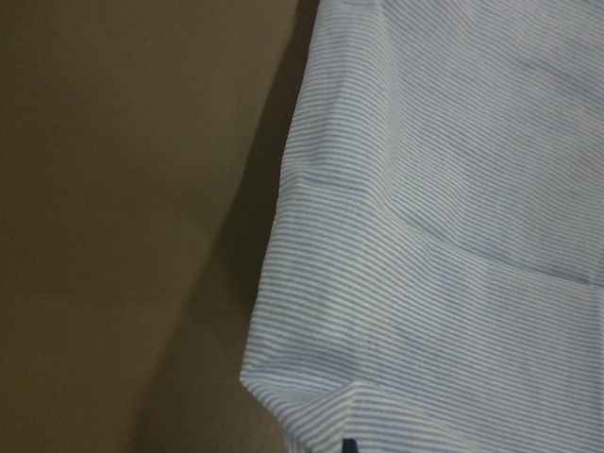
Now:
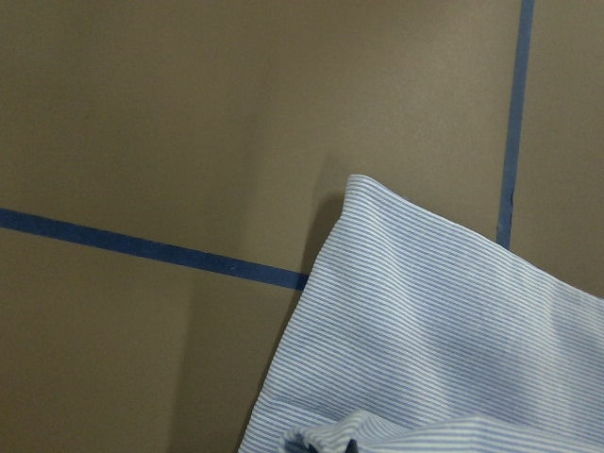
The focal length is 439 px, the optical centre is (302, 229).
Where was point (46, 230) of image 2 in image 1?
out of view
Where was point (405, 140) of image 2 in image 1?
out of view
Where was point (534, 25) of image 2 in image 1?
out of view
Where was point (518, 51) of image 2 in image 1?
out of view
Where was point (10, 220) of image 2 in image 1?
out of view
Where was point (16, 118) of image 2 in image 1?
out of view
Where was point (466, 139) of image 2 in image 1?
out of view
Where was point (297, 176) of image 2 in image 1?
out of view
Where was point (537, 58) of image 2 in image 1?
out of view
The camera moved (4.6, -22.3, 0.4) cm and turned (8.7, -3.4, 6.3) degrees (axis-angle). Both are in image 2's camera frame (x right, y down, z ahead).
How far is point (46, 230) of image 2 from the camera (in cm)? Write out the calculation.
Same point in image 1: out of view, so can't triangulate
Estimated depth: about 23.5 cm
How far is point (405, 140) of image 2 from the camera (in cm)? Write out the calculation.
Same point in image 1: out of view, so can't triangulate
Estimated depth: about 27.8 cm
